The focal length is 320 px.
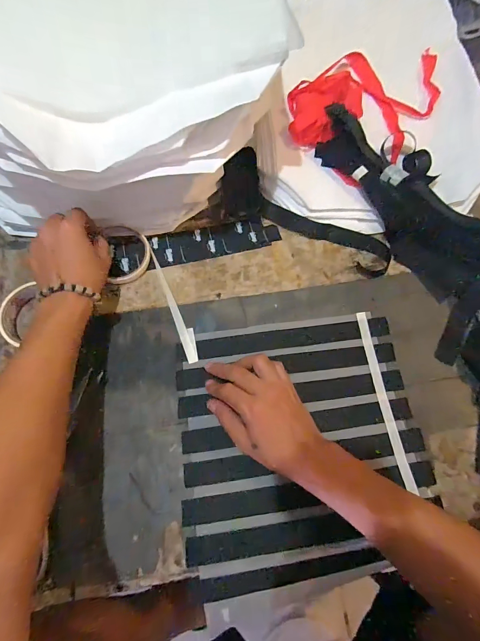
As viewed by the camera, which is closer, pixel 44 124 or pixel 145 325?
pixel 44 124

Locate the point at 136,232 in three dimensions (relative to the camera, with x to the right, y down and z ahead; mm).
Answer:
(-150, -127, 469)

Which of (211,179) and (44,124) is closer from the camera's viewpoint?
(44,124)

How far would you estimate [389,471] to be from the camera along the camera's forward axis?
0.38 m

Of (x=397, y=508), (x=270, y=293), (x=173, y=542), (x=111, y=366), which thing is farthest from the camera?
(x=270, y=293)

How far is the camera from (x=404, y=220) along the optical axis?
0.47 metres

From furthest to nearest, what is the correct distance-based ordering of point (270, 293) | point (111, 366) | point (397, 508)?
point (270, 293) > point (111, 366) > point (397, 508)

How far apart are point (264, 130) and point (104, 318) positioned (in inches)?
14.22

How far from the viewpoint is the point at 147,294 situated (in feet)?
1.45

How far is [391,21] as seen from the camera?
556 mm

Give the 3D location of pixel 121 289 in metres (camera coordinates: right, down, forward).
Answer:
(-0.160, -0.042, 0.439)

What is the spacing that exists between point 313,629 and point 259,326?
598 mm

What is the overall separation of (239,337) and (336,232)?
215mm

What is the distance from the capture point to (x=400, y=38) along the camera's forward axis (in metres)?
0.55

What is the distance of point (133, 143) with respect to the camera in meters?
0.34

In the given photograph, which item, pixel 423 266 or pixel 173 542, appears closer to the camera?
pixel 173 542

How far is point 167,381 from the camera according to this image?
1.317ft

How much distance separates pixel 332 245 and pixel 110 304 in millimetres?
323

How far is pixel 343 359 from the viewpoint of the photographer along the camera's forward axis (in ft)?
1.40

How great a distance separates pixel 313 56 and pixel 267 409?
582mm

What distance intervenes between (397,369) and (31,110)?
50.1cm

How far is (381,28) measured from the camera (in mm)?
556

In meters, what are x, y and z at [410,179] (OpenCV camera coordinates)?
(0.242, -0.201, 0.461)
